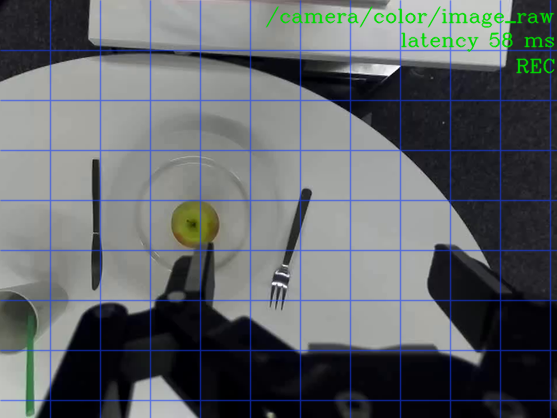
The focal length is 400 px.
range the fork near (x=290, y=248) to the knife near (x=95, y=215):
31 cm
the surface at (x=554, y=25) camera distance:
135 cm
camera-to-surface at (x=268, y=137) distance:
61 cm
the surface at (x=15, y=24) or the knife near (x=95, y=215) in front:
the knife near (x=95, y=215)
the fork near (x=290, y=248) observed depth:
61 cm
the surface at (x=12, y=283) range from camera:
59 cm
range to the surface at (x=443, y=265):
15 cm
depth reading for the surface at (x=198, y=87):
59 cm
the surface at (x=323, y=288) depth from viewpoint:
62 cm
